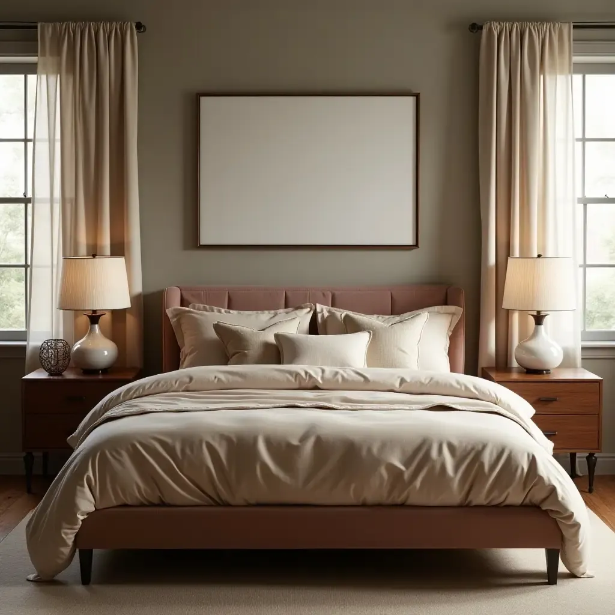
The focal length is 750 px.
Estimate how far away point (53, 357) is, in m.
4.38
